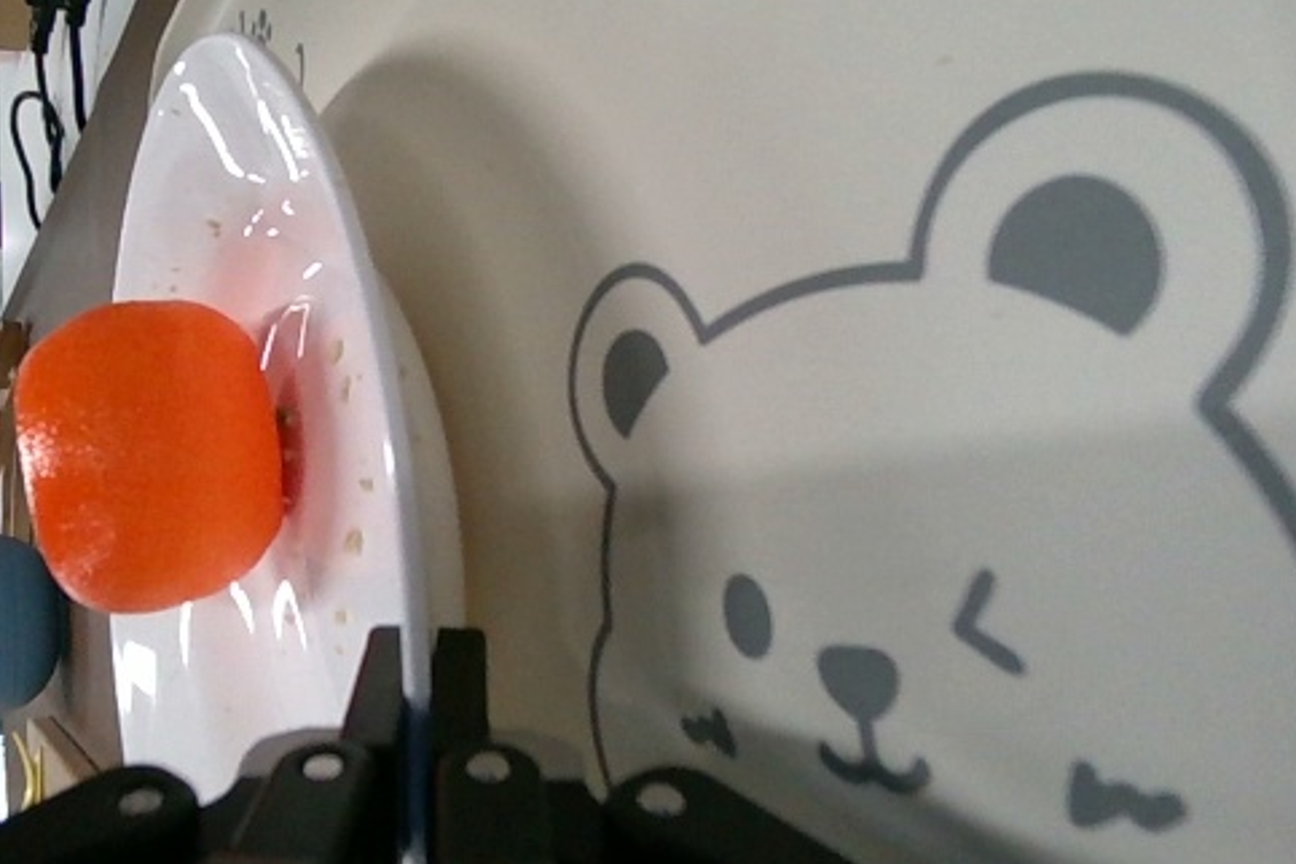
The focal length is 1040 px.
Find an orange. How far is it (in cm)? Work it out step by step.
Position in the image: (140, 403)
Edge pixels: (125, 304), (174, 601)
Size in pixels = sqrt((174 - 125)^2 + (601 - 304)^2) = 301 px
Actual size: about 7.1 cm
Distance = focal length * actual size / size in pixels = 1040 * 7.1 / 301 = 24.5 cm
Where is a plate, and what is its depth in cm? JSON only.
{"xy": [242, 224], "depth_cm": 26.3}
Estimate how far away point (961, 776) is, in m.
0.108
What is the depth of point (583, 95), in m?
0.169
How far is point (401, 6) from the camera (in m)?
0.228
